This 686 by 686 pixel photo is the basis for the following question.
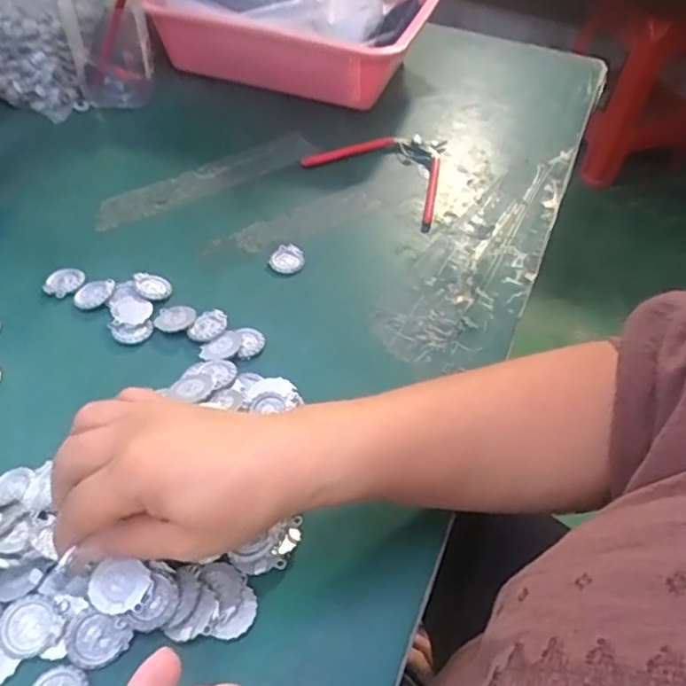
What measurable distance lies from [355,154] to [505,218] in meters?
0.16

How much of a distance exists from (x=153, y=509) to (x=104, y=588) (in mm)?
80

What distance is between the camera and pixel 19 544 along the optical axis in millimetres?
313

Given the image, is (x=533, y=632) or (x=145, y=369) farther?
(x=145, y=369)

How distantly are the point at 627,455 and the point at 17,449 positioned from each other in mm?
348

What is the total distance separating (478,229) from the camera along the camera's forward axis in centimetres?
54.2

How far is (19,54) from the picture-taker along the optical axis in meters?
0.59

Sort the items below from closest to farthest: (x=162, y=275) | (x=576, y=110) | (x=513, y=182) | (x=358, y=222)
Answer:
(x=162, y=275), (x=358, y=222), (x=513, y=182), (x=576, y=110)

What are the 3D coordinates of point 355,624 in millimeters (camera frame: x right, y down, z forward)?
(7, 147, 320)

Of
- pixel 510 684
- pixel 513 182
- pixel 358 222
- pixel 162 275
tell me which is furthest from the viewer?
pixel 513 182

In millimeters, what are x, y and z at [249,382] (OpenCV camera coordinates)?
(-62, 26, 406)

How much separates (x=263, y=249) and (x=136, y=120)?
24.6 centimetres

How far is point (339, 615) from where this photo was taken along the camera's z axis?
32.3 cm

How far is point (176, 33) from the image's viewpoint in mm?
639

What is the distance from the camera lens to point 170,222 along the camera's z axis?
0.52 metres

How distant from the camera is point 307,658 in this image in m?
0.30

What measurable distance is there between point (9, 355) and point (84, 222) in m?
0.15

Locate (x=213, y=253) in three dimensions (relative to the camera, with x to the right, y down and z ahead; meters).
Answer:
(-0.107, -0.073, 0.503)

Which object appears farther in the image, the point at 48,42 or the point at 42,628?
the point at 48,42

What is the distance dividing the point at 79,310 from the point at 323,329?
0.18m

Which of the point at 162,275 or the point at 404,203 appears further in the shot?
the point at 404,203

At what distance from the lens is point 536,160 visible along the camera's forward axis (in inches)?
24.74

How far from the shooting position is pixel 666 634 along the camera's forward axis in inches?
7.13
